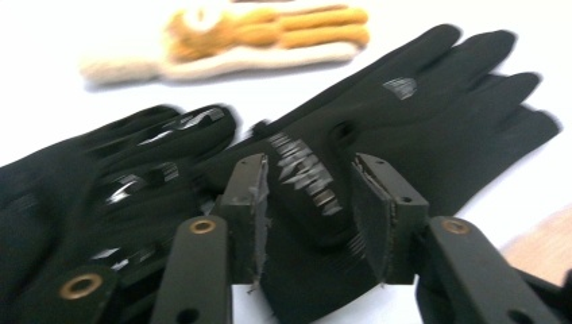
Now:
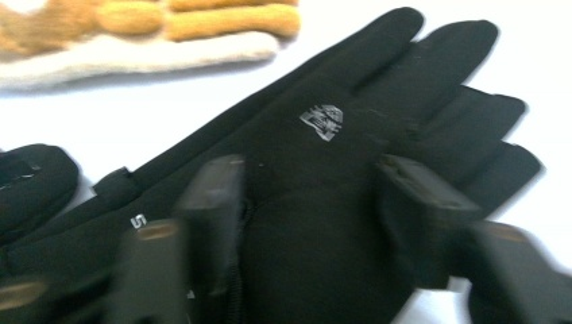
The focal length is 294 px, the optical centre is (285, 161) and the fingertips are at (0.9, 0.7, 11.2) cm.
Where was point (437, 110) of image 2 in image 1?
[478, 81]
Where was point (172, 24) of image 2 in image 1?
[285, 38]
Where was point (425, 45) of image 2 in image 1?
[464, 45]
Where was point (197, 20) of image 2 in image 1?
[301, 35]
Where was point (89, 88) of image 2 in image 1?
[230, 79]
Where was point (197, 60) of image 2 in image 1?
[303, 60]
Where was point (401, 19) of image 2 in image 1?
[445, 31]
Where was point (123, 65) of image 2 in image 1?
[254, 64]
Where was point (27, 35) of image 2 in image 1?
[198, 46]
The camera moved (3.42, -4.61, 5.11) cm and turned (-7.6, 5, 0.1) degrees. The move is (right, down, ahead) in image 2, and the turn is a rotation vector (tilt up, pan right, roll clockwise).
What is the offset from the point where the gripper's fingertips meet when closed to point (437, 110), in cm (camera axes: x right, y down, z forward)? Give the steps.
Match in image 1: (478, 81)
Lens distortion: small
Without the rotation = (478, 81) rotated by (7.6, -5, -0.1) degrees = (451, 42)
Disparity in y = 42 − 110 = -68 px
Pixels from centre = 42 − 161 = -119 px
Depth = (focal length × move down − pixels from centre × move ahead) ÷ disparity = (294 × (-4.61) − (-119) × 5.11) ÷ (-68) = (-1355.34 − (-608.09)) ÷ (-68) = -747.25 ÷ (-68) = 11.0 cm
Right of the camera = (x − centre x) × depth ÷ focal length = (437 − 285) × 11.0 ÷ 294 = 5.7 cm
Down from the camera = (y − centre y) × depth ÷ focal length = (110 − 161) × 11.0 ÷ 294 = -1.9 cm
Offset = (right, down, depth) − fingertips = (5.7, -1.9, 11.0) − (0.9, 0.7, 11.2) = (4.8, -2.6, -0.2) cm
Would closing now pinch that exact spot? no
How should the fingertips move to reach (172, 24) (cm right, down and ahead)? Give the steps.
Match in image 1: (285, 38)
Lens distortion: small
Without the rotation = (285, 38) rotated by (7.6, -5, -0.1) degrees = (258, -11)
Disparity in x = 258 − 172 = 86 px
Pixels from centre = 258 − 285 = -27 px
Depth = (focal length × move right − pixels from centre × move ahead) ÷ disparity = (294 × 3.42 − (-27) × 5.11) ÷ 86 = (1005.48 − (-137.97)) ÷ 86 = 1143.45 ÷ 86 = 13.3 cm
Right of the camera = (x − centre x) × depth ÷ focal length = (172 − 285) × 13.3 ÷ 294 = -5.1 cm
Down from the camera = (y − centre y) × depth ÷ focal length = (24 − 161) × 13.3 ÷ 294 = -6.2 cm
Offset = (right, down, depth) − fingertips = (-5.1, -6.2, 13.3) − (0.9, 0.7, 11.2) = (-6.0, -6.9, 2.1) cm
Would closing now pinch that exact spot? no
